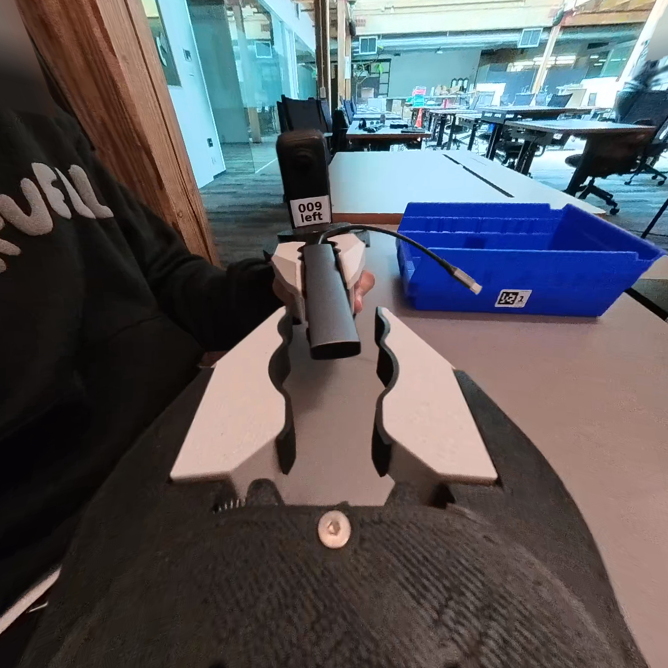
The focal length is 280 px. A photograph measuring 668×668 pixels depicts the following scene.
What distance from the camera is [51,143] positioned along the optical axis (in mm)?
274

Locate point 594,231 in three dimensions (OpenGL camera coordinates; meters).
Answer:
(0.400, 0.157, -0.430)

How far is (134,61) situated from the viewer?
576mm

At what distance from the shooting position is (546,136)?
2.654 m

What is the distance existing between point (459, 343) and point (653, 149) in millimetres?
5481

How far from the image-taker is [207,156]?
14.503 feet

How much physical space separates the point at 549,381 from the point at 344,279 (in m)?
0.292

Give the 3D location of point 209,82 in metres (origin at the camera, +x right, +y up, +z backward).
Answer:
(-1.950, 3.924, -4.381)

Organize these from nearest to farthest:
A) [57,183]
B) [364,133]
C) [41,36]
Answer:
[57,183] → [41,36] → [364,133]

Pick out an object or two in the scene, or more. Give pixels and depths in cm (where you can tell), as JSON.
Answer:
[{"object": "worktop", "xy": [542, 379], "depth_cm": 31.9}, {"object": "blue bin", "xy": [524, 253], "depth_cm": 34.5}, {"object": "cable", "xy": [421, 248]}]

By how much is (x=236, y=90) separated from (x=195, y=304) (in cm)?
577.3

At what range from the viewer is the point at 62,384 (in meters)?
0.238

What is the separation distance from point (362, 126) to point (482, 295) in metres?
3.327

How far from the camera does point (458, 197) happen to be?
83.1 cm

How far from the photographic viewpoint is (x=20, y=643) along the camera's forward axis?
0.660ft

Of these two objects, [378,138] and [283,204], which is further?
[283,204]

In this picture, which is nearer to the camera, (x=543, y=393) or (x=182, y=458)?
(x=182, y=458)

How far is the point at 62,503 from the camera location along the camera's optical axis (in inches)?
9.30
